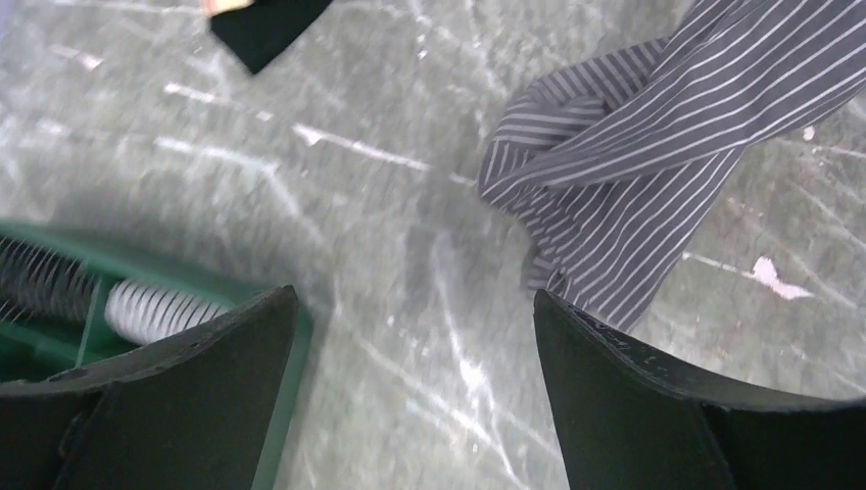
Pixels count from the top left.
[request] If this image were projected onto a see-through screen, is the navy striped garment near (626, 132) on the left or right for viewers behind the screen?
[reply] left
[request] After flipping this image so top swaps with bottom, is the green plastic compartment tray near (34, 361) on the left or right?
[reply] left
